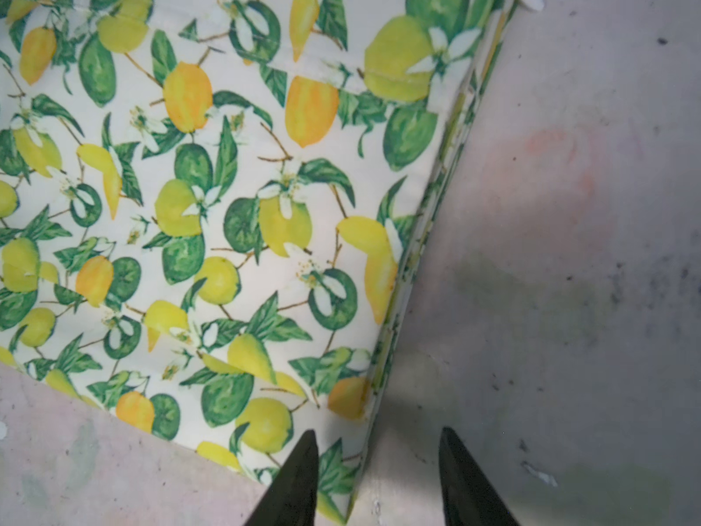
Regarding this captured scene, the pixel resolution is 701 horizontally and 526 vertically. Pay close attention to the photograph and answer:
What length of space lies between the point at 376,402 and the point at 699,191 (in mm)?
120

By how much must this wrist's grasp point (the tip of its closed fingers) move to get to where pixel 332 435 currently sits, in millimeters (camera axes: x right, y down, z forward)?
(-13, 5, 12)

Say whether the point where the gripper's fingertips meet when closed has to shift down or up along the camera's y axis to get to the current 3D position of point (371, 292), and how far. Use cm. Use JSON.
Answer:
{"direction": "up", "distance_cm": 4.3}

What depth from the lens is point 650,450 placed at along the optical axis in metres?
0.08

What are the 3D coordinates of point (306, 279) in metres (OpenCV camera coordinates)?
(-0.016, 0.006, 0.111)

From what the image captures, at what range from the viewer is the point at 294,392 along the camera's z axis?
0.11m

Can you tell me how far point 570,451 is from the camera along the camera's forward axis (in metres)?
0.09

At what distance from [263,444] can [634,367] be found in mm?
129

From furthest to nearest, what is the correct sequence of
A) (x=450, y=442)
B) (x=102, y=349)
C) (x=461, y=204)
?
(x=102, y=349)
(x=461, y=204)
(x=450, y=442)

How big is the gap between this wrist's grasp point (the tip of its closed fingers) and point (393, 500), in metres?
0.03

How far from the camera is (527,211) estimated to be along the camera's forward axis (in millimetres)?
97

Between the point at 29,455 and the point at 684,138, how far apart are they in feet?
1.02

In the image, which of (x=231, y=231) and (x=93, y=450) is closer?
(x=231, y=231)

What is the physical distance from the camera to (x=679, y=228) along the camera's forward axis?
0.08 m

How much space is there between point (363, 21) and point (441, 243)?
7.6cm

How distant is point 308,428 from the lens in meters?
0.11

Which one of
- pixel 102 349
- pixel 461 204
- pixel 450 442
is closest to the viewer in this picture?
pixel 450 442

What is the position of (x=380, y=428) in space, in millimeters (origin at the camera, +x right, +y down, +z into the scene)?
(12, 58, 109)

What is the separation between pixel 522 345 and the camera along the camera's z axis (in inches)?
3.78

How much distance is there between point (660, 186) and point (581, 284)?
0.119 ft

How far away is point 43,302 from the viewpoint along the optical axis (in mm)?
154

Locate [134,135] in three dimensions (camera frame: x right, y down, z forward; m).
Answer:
(-0.090, -0.050, 0.132)

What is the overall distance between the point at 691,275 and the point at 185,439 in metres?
0.19

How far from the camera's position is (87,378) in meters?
0.14

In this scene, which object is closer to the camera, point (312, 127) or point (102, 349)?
point (312, 127)

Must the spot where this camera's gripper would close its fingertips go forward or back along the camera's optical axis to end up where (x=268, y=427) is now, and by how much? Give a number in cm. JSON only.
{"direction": "forward", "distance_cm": 1.9}
